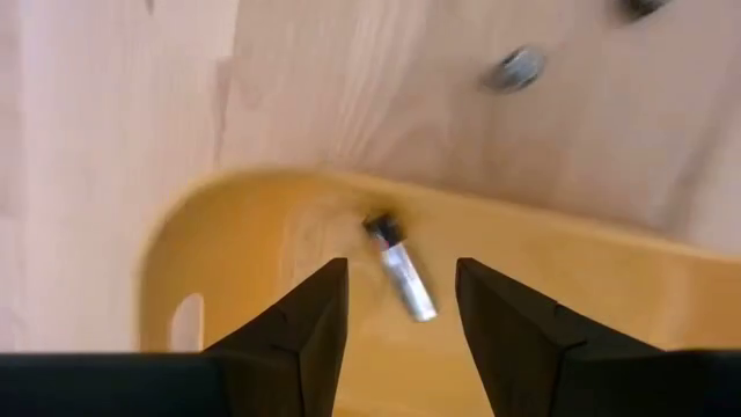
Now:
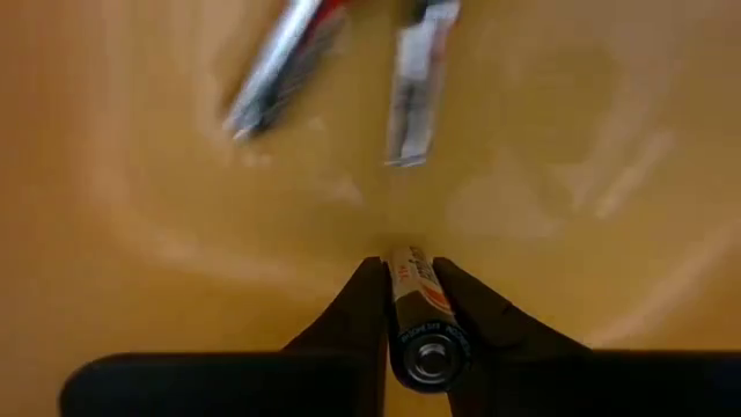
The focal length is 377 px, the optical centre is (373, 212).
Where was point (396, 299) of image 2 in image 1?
on the gripper
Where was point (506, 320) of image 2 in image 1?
on the gripper
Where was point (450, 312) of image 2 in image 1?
on the gripper
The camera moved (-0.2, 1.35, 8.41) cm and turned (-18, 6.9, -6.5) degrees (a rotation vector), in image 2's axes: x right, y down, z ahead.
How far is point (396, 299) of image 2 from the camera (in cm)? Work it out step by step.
In image 1: it moves with the camera, so can't triangulate
Depth ≈ 8.0 cm
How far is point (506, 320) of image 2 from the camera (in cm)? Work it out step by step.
In image 1: it moves with the camera, so can't triangulate
Depth ≈ 6.9 cm
